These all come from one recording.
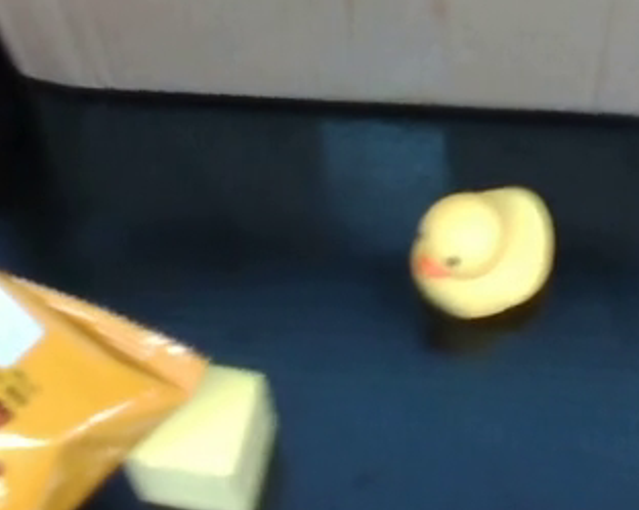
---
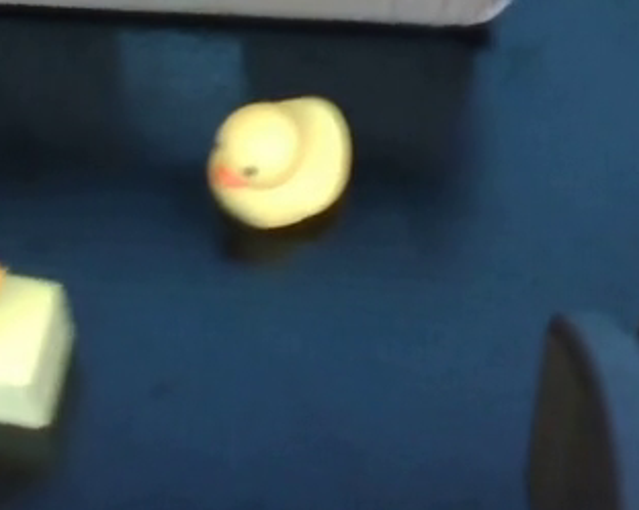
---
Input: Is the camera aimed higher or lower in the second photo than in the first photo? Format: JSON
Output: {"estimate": "lower"}
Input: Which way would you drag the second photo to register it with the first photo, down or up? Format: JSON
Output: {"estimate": "down"}
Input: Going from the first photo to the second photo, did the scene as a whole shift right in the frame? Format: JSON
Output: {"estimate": "no"}
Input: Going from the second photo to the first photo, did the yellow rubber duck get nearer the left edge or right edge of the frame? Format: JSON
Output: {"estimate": "right edge"}
